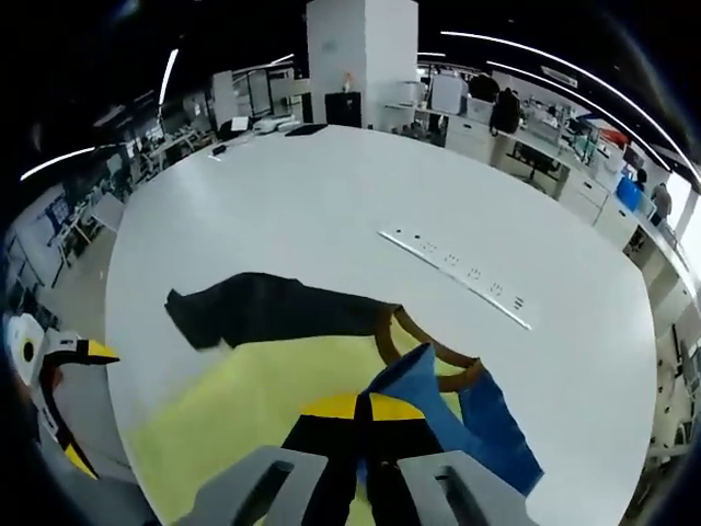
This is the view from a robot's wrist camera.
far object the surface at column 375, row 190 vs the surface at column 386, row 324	the surface at column 375, row 190
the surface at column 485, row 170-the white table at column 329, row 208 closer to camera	the white table at column 329, row 208
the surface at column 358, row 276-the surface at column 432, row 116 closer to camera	the surface at column 358, row 276
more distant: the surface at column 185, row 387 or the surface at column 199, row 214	the surface at column 199, row 214
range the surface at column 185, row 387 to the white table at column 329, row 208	0.405 meters
